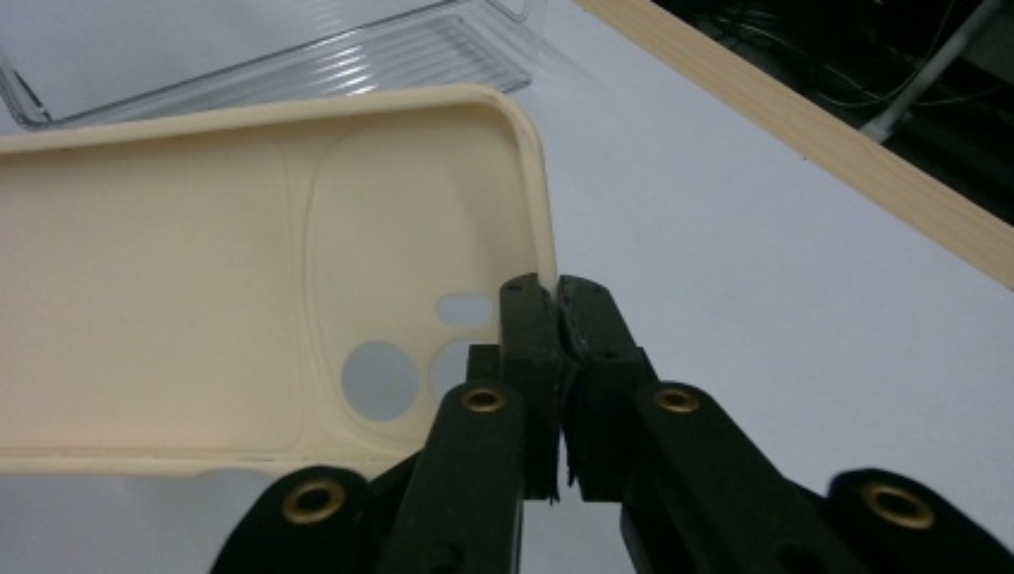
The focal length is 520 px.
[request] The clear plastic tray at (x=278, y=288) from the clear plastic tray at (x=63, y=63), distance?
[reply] 30.9cm.
